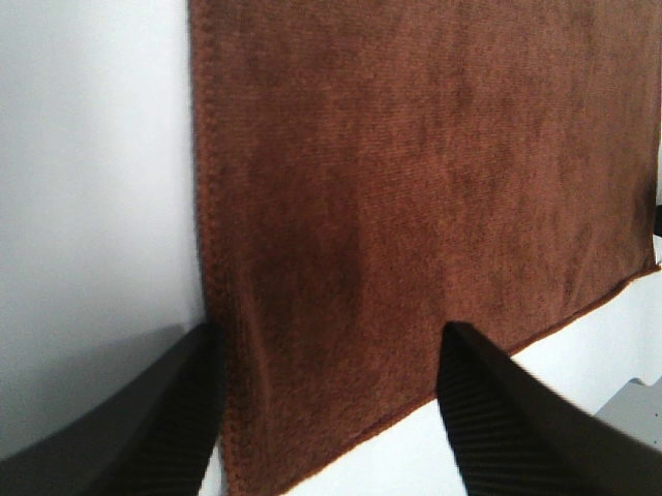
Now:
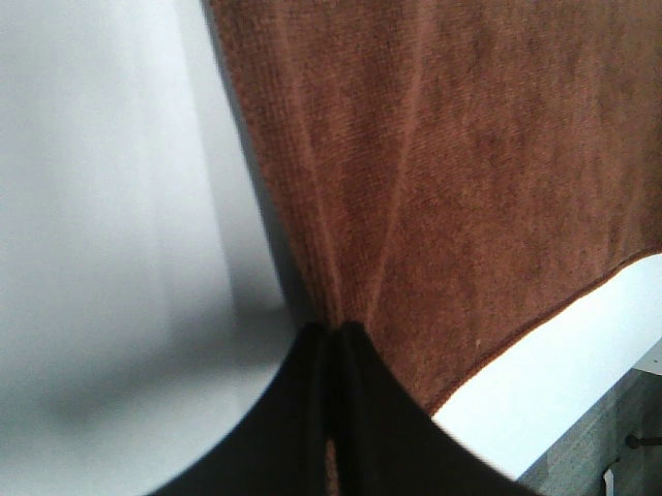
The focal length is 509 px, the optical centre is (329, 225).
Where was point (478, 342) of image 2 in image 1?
hidden
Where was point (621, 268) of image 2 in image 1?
[575, 317]
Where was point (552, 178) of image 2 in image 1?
[518, 229]
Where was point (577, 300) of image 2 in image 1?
[534, 342]
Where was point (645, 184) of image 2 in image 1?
[598, 244]
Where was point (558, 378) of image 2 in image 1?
hidden
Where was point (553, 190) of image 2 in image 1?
[518, 240]
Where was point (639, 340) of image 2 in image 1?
[589, 389]
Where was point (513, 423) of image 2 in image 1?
hidden
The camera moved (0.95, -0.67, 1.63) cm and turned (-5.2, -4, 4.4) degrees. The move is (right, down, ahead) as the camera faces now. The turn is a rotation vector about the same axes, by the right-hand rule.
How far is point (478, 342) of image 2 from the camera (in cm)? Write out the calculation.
Match in image 1: hidden, so can't triangulate
Depth ≈ 17.5 cm
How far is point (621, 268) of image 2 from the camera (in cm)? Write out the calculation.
Match in image 1: (575, 317)
Lens distortion: small
Without the rotation = (575, 317) rotated by (5.2, 4, -4.4) degrees = (622, 252)
Disparity in y = 252 - 268 = -16 px
Pixels from centre = 252 - 225 = 27 px
Depth = (focal length × move down - pixels from centre × move ahead) / disparity = (509 × (-0.67) - 27 × 1.63) / (-16) = (-341.03 - 44.01) / (-16) = -385.04 / (-16) = 24.1 cm
